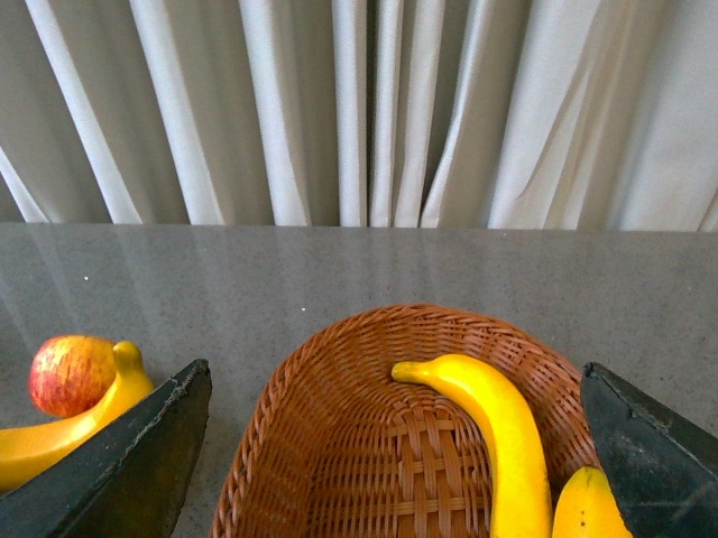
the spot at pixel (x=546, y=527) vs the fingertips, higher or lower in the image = lower
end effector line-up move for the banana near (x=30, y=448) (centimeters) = 24.1 left, then 19.5 down
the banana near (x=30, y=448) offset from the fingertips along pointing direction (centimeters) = 13.3
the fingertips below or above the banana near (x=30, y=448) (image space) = above
